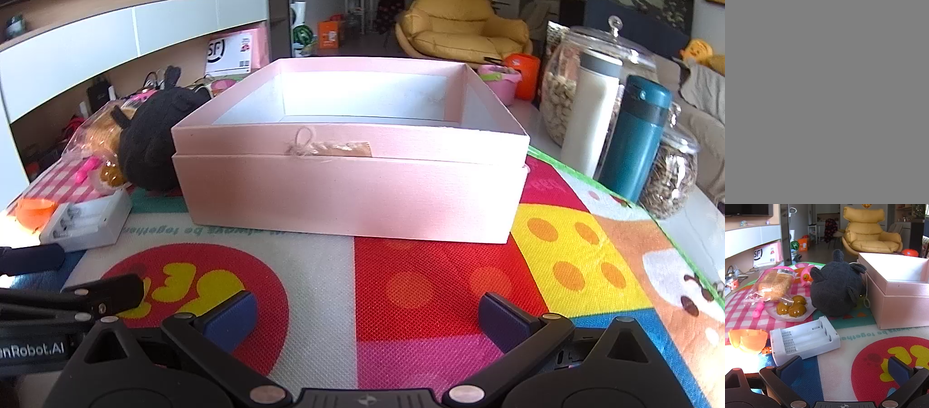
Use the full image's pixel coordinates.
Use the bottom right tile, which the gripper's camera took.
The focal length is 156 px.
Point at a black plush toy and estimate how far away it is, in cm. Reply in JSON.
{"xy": [835, 288], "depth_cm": 19.7}
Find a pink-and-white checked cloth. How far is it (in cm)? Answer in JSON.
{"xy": [735, 313], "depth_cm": 23.6}
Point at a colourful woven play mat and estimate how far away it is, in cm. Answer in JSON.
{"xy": [864, 334], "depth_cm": 20.3}
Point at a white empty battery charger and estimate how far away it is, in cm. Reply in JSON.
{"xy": [804, 339], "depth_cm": 17.5}
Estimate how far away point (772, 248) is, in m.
1.597
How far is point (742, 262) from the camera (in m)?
1.367
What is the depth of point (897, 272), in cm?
35.2
